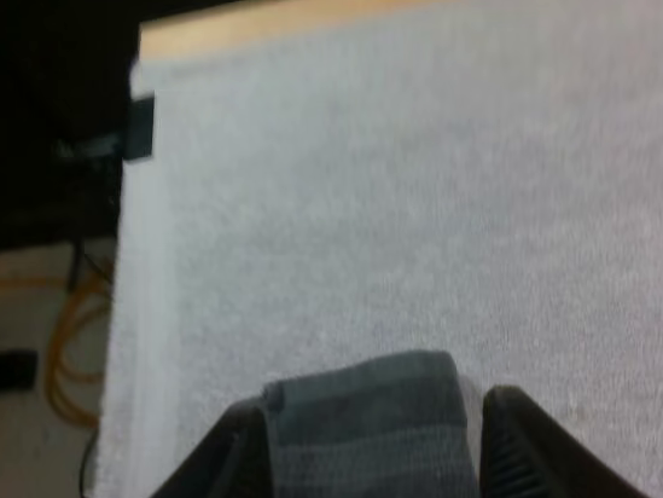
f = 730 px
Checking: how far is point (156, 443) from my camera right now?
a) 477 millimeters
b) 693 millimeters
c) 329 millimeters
a
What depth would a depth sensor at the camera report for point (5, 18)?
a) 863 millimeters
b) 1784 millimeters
a
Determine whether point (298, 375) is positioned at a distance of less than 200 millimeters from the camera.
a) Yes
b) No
b
